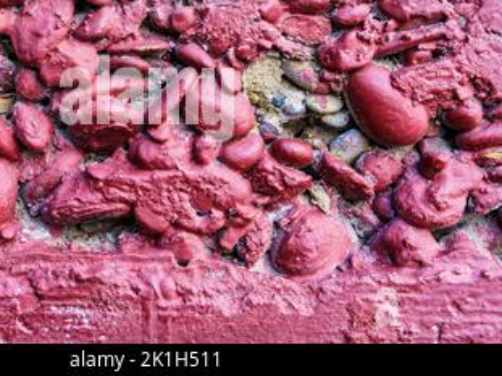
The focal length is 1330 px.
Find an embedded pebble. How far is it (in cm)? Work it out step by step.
Location: (384, 108)
Edge pixels: (351, 75), (418, 139)
Size in pixels = √((418 − 351)² + (139 − 75)²) = 93 px
Physical size ≈ 3.5 cm
Distance from the camera = focal length × physical size / size in pixels = 1330 × 3.5 / 93 = 50.1 cm
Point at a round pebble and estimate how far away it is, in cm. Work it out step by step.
Location: (349, 146)
Edge pixels: (331, 152), (367, 139)
Size in pixels = √((367 − 331)² + (152 − 139)²) = 38 px
Physical size ≈ 1.5 cm
Distance from the camera = focal length × physical size / size in pixels = 1330 × 1.5 / 38 = 52.5 cm
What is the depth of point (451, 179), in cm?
50.3
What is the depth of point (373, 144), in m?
0.51
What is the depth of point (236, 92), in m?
0.50
